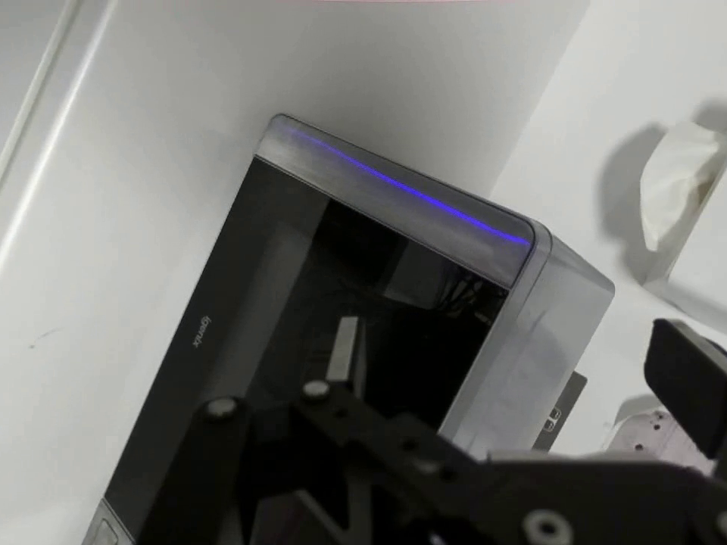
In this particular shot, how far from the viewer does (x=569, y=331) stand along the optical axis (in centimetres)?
44.3

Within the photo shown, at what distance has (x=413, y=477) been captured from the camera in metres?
0.09

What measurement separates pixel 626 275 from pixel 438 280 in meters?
0.46

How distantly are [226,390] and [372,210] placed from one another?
0.575 ft

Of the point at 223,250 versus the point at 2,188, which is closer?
the point at 2,188

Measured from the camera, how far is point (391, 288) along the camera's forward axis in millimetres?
351

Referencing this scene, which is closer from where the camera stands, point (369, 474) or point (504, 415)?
point (369, 474)

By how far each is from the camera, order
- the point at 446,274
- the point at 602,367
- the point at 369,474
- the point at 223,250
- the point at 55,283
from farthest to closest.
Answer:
the point at 602,367 → the point at 223,250 → the point at 55,283 → the point at 446,274 → the point at 369,474

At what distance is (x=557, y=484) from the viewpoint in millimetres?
91

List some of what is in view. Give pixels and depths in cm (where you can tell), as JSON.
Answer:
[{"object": "microwave", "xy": [288, 266], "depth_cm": 40.3}, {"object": "control strip", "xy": [104, 531]}]

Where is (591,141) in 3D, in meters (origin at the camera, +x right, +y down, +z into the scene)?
(0.299, -0.171, 0.705)

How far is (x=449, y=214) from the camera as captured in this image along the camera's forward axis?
0.33 m

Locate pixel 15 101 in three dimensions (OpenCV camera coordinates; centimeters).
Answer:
(-19.2, -9.5, 32.7)

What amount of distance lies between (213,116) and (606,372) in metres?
0.59

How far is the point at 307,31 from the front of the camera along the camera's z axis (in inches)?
17.00

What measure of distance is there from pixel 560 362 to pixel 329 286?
0.23 metres

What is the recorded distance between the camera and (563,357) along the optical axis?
1.542 ft

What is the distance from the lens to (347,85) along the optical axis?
0.48 m
